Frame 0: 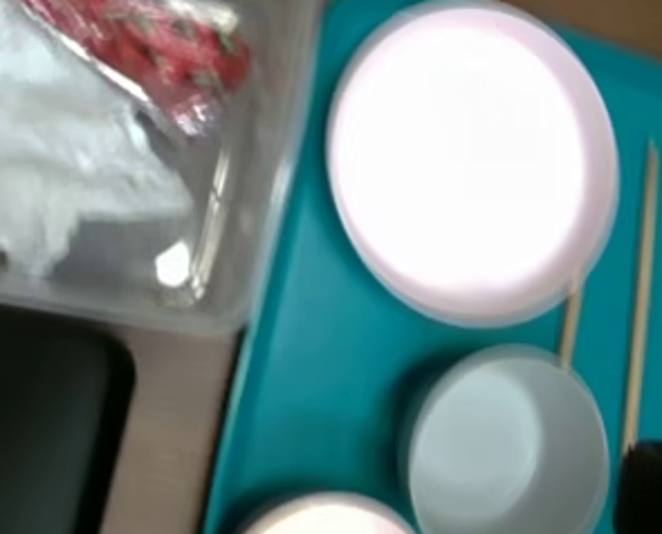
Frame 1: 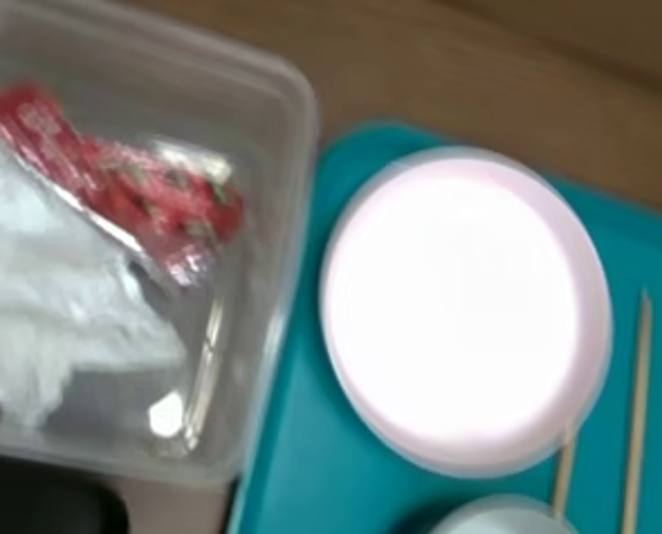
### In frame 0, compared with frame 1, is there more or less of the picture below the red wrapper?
more

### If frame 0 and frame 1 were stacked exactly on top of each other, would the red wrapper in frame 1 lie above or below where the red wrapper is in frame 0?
below

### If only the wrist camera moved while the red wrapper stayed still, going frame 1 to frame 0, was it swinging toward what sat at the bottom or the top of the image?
the bottom

